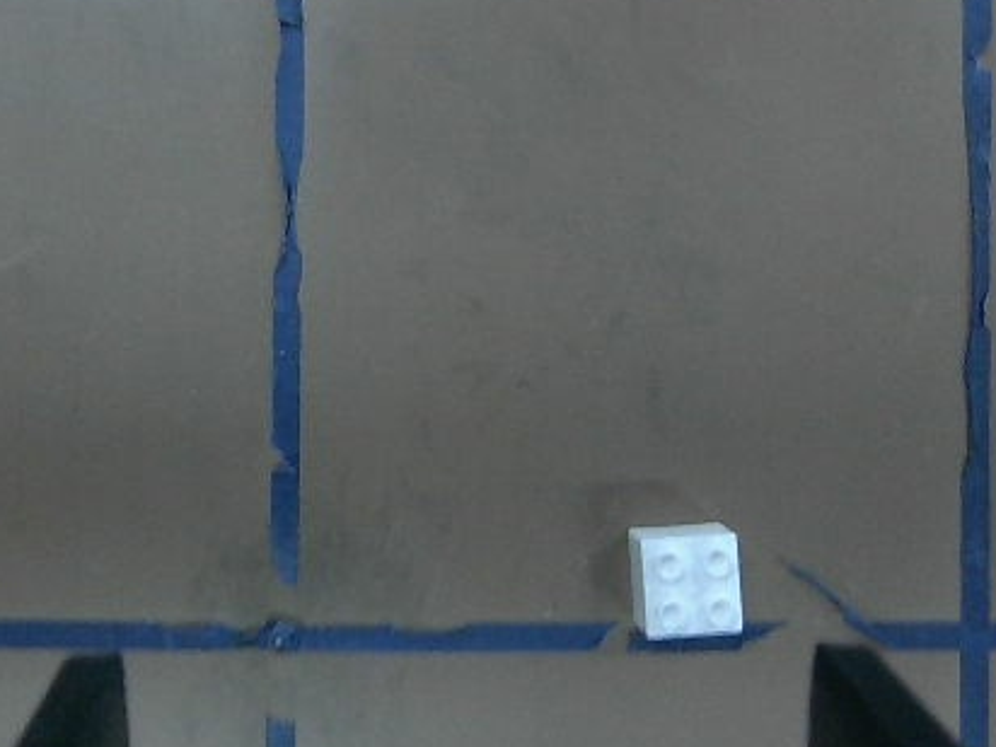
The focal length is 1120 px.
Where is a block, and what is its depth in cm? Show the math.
Pixel: (682, 564)
Edges: (682, 524), (690, 635)
Apparent size = √((690 - 682)² + (635 - 524)²) = 111 px
True size ≈ 3.6 cm
Depth = focal length × true size / apparent size = 1120 × 3.6 / 111 = 36.3 cm
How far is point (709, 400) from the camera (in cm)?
38.9
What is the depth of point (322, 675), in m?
0.388
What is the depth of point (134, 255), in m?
0.390
